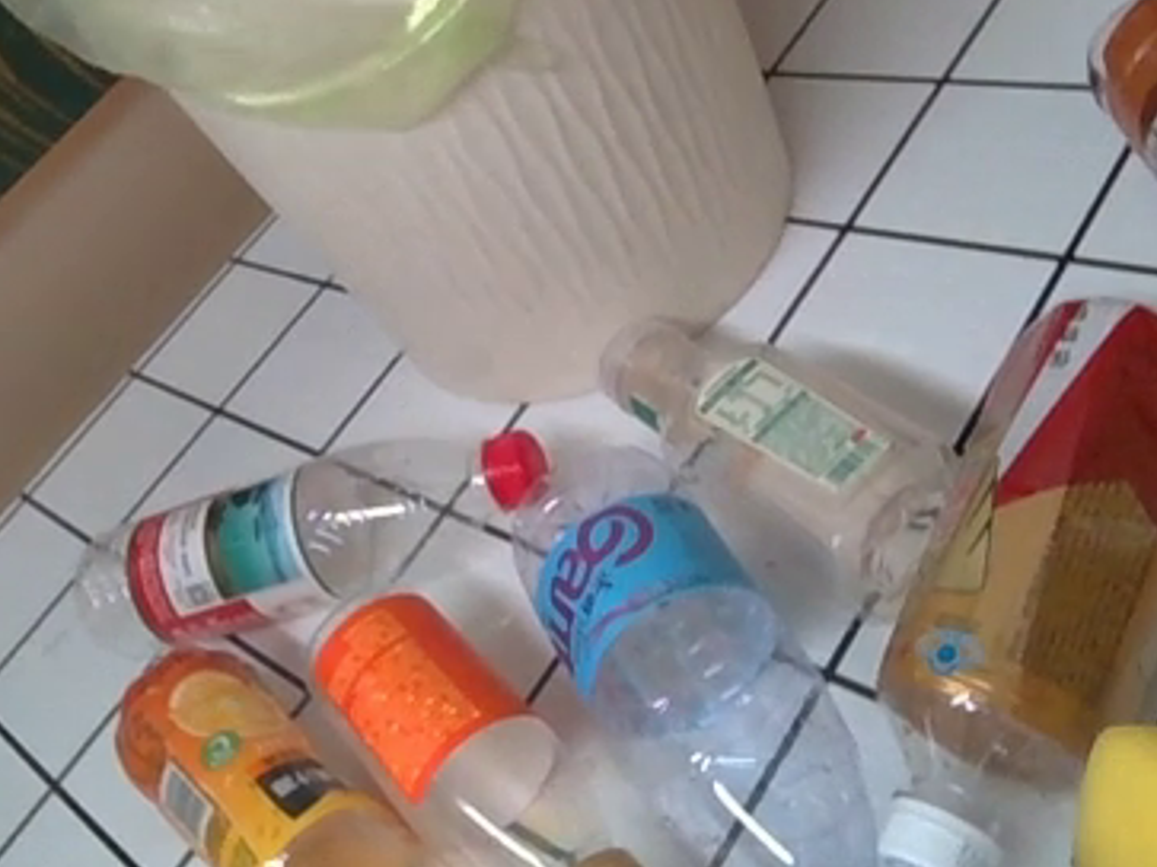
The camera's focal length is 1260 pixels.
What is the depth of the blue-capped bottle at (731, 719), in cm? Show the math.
Real size ≈ 6.6 cm
Opposite edges: (639, 787), (809, 663)
Apparent size = √((809 − 639)² + (787 − 663)²) = 210 px
Distance from the camera = focal length × real size / apparent size = 1260 × 6.6 / 210 = 39.6 cm
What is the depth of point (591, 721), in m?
0.46
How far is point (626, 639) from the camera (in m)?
0.40
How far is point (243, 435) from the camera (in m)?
0.69
